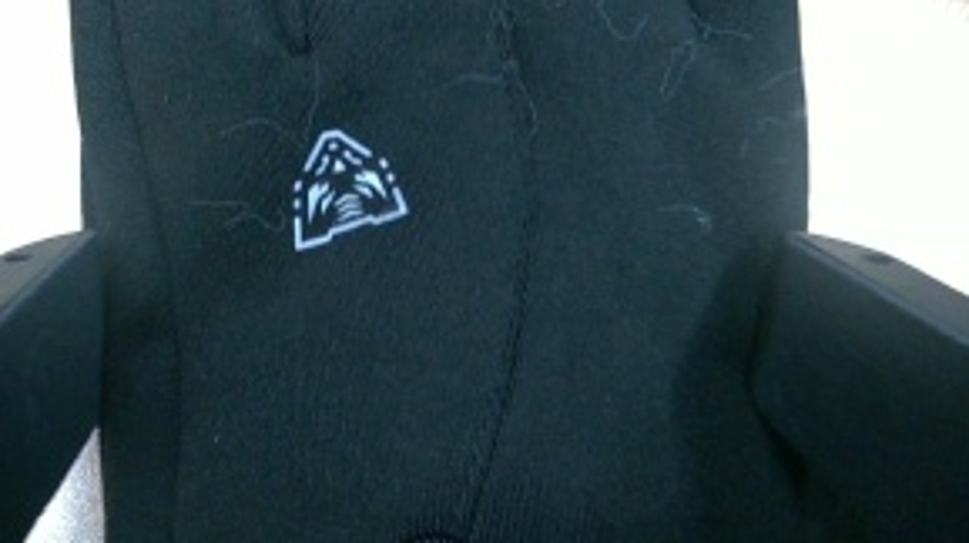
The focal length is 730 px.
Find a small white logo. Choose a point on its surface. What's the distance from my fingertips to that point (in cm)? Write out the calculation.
Where the fingertips would meet: pixel (447, 294), depth ≈ 11.2 cm
Small white logo: pixel (350, 199), depth ≈ 9.9 cm
Ahead = object depth - fingertip depth = 9.9 - 11.2 = -1.3 cm
Right of the fingertips ≈ -1.4 cm
Down from the fingertips ≈ -1.3 cm
Distance = √(ahead² + right² + down²) = √((-1.3)² + (-1.4)² + (-1.3)²) = 2.3 cm
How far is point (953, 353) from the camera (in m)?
0.068
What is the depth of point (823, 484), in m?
0.091
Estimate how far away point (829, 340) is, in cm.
8.3
